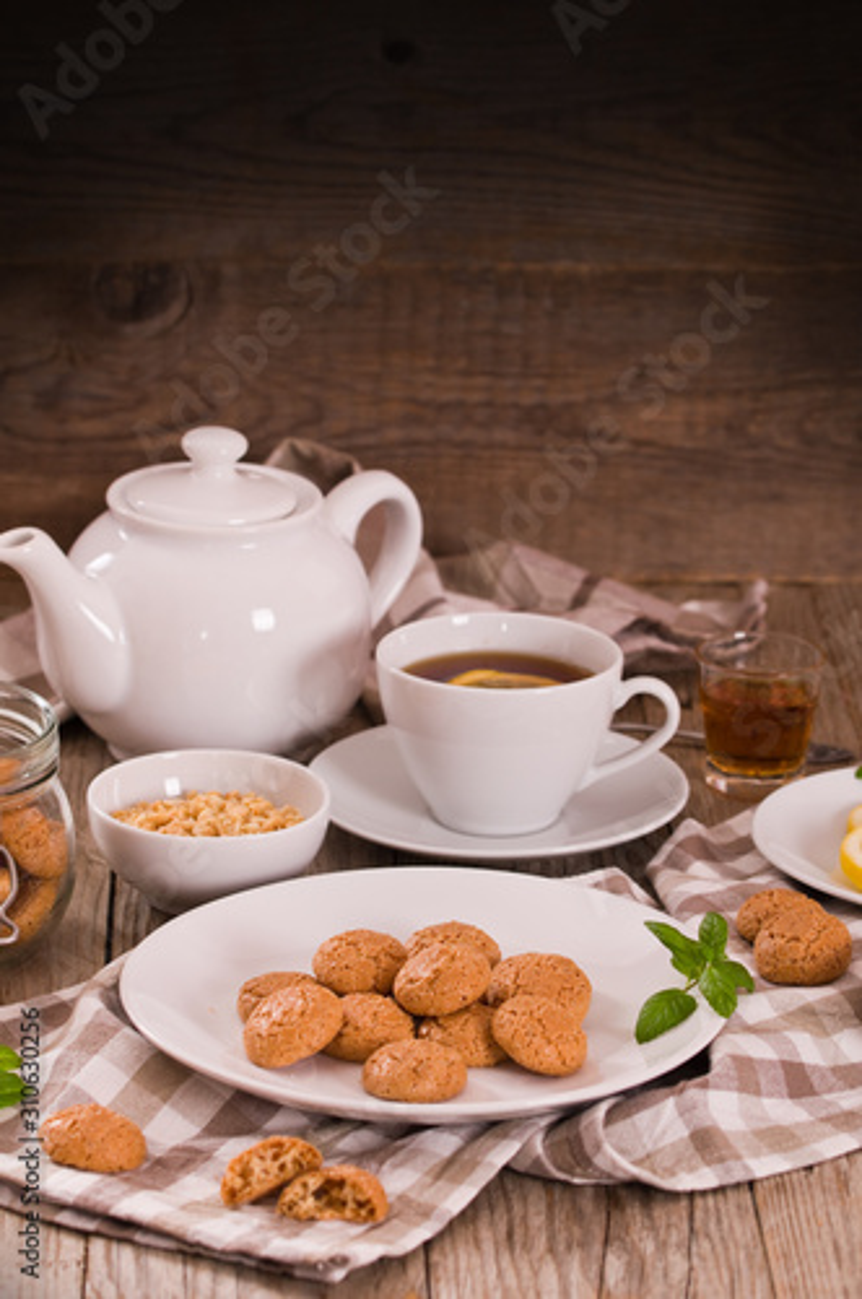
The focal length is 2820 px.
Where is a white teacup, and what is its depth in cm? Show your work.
Position in the image: (510, 726)
Edge pixels: (385, 715), (678, 723)
Span in pixels = √((678 − 385)² + (723 − 715)²) = 293 px
Real span ≈ 12.6 cm
Distance = focal length × real span / span in pixels = 2820 × 12.6 / 293 = 121.3 cm
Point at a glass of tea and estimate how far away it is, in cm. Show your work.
Position in the image: (756, 710)
Edge pixels: (746, 796), (767, 632)
Span in pixels = √((767 − 746)² + (796 − 632)²) = 165 px
Real span ≈ 7.6 cm
Distance = focal length × real span / span in pixels = 2820 × 7.6 / 165 = 129.9 cm
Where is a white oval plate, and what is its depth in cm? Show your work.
Position in the image: (406, 902)
Edge pixels: (120, 980), (723, 1022)
Span in pixels = √((723 − 120)² + (1022 − 980)²) = 604 px
Real span ≈ 23.7 cm
Distance = focal length × real span / span in pixels = 2820 × 23.7 / 604 = 110.7 cm
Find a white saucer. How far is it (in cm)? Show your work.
Position in the image: (416, 827)
Edge pixels: (333, 798), (676, 811)
Span in pixels = √((676 − 333)² + (811 − 798)²) = 343 px
Real span ≈ 15.2 cm
Distance = focal length × real span / span in pixels = 2820 × 15.2 / 343 = 125.0 cm
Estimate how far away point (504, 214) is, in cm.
150.9
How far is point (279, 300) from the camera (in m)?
1.526
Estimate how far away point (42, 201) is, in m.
1.495
